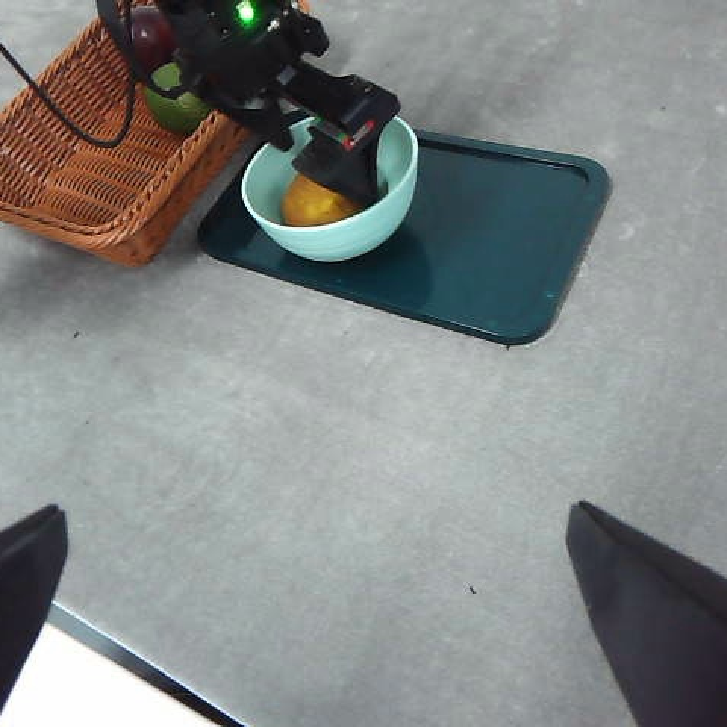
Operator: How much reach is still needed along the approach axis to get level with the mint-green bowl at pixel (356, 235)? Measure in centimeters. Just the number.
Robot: 32
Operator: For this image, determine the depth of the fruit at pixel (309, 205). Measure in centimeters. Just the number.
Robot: 46
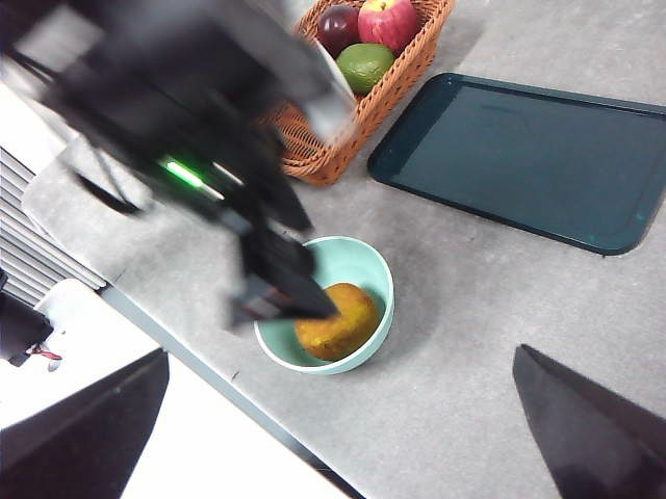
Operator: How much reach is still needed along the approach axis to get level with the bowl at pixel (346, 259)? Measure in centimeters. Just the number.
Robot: 28
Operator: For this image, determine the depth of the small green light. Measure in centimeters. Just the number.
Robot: 23
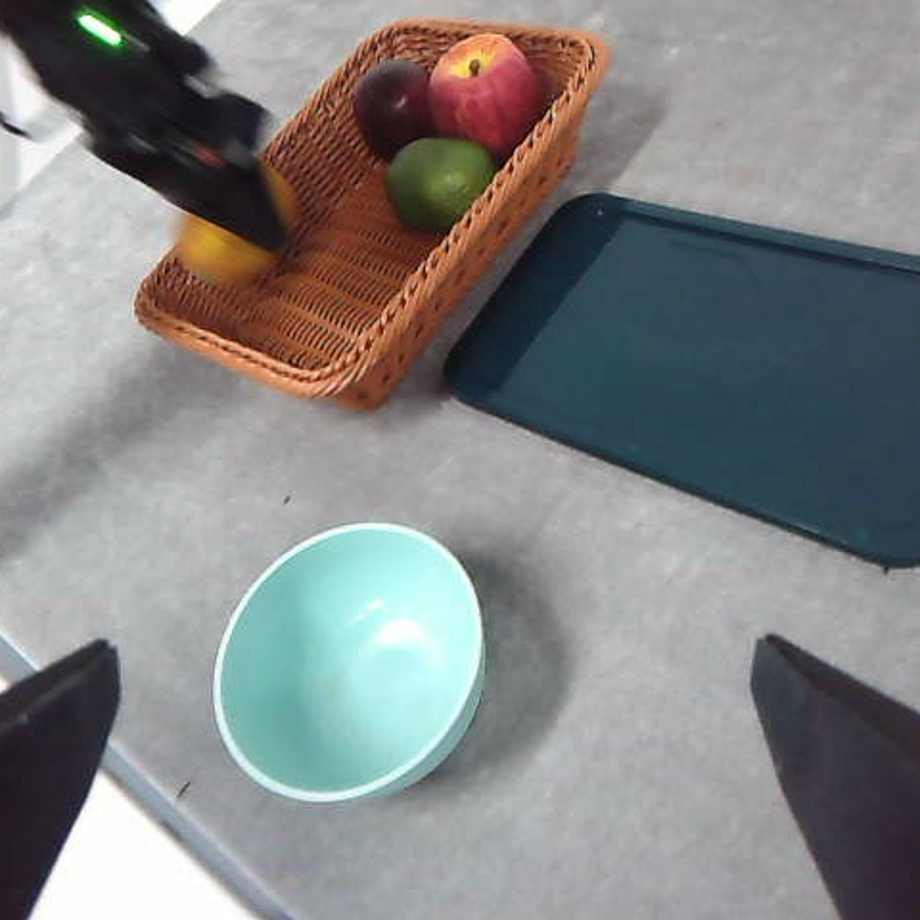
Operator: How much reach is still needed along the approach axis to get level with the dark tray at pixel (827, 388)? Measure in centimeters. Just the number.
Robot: 29
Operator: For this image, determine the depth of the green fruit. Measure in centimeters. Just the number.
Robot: 51
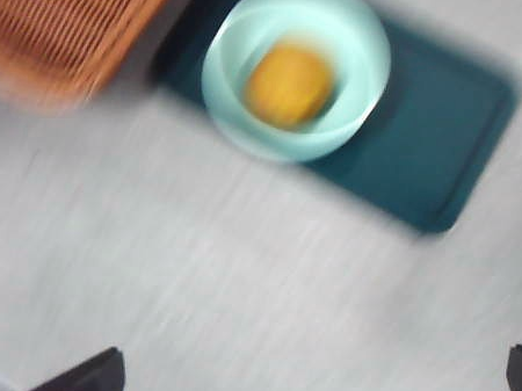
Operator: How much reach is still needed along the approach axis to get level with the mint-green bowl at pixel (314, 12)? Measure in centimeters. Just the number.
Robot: 31
